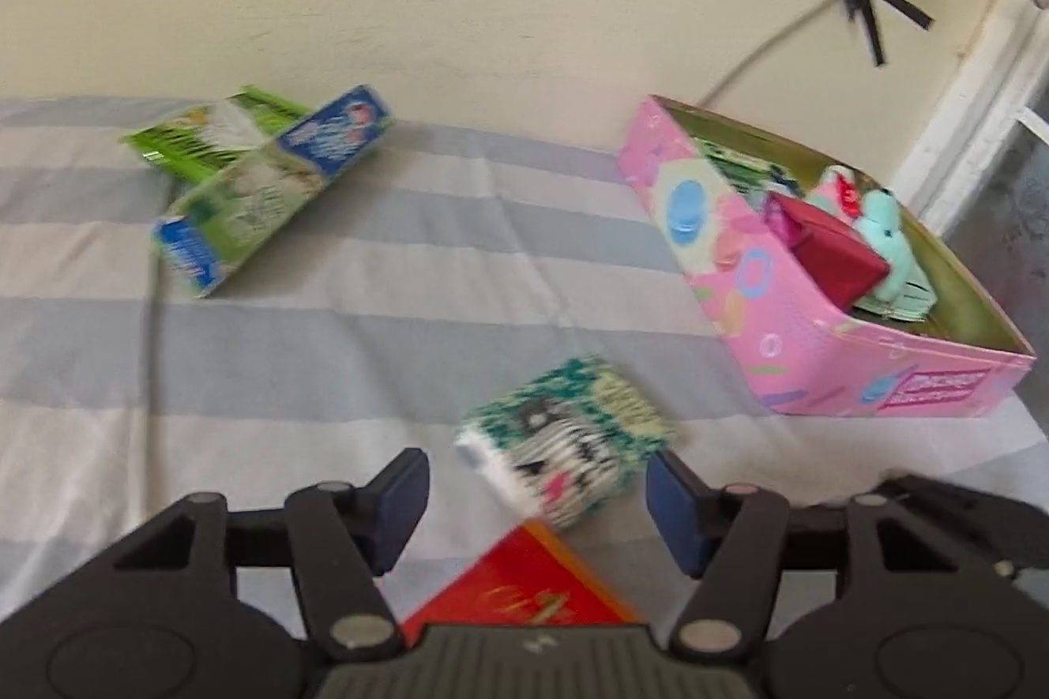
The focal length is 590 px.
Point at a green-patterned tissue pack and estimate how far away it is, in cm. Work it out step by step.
Pixel: (566, 437)
Endpoints: (522, 387), (613, 496)
Size in the image = √((613 - 522)² + (496 - 387)²) = 142 px
Physical size ≈ 5.6 cm
Depth = focal length × physical size / size in the image = 590 × 5.6 / 142 = 23.3 cm
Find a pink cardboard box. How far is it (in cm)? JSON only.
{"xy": [754, 289], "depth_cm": 32.3}
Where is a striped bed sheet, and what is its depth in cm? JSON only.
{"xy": [36, 330], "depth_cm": 19.0}
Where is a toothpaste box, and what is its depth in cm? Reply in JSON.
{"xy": [265, 186], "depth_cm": 25.8}
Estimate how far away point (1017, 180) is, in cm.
54.9
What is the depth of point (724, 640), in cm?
5.9
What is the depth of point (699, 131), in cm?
51.6
